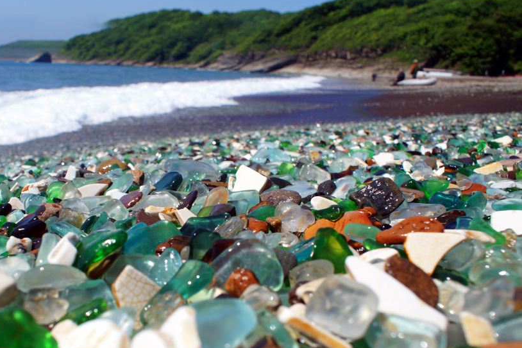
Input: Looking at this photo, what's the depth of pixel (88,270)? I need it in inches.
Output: 11.8 inches
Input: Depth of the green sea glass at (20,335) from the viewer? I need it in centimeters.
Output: 23.6 centimeters
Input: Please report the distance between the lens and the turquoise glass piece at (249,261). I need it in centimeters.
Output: 28.7 centimeters
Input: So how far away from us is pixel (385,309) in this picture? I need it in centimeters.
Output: 24.6 centimeters
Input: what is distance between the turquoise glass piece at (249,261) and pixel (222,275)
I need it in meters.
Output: 0.013 meters
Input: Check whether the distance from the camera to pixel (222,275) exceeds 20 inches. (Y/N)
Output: N
